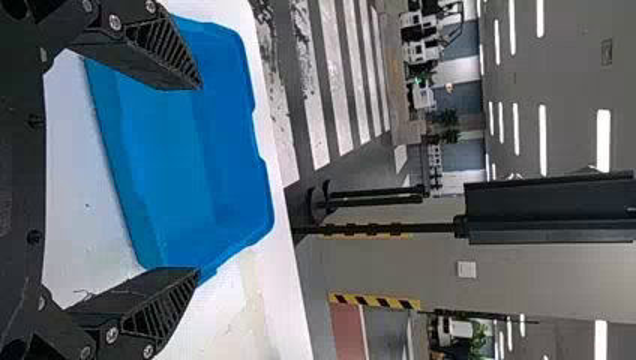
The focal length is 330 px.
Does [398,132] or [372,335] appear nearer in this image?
[372,335]

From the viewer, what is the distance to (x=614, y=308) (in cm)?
211.1

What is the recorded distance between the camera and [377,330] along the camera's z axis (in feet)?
14.32

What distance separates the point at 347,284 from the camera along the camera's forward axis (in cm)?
280.0

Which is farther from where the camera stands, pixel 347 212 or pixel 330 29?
pixel 330 29

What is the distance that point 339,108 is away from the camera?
11.892 feet

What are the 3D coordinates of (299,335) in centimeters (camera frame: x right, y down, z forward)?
(-4.5, 37.1, 76.5)

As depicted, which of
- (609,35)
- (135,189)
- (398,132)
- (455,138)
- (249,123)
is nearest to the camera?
(135,189)

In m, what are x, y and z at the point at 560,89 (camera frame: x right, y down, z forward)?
(3.501, -1.300, 4.654)

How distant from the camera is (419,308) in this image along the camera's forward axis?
2.60m

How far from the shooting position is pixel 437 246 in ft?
8.09

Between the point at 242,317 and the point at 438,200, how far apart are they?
8.824 ft

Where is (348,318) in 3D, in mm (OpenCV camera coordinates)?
(318, 1469, 3393)

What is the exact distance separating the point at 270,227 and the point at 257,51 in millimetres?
376

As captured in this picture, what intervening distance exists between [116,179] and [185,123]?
0.534ft

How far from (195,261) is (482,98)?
11755 millimetres

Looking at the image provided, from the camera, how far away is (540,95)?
549.8cm

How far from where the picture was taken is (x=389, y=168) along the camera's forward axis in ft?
20.09

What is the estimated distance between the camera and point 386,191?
2760mm

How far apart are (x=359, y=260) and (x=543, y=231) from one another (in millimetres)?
1448

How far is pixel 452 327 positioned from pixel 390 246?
785.7 centimetres

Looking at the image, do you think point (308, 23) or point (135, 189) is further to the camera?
point (308, 23)

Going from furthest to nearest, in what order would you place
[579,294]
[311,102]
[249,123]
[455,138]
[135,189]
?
1. [455,138]
2. [311,102]
3. [579,294]
4. [249,123]
5. [135,189]
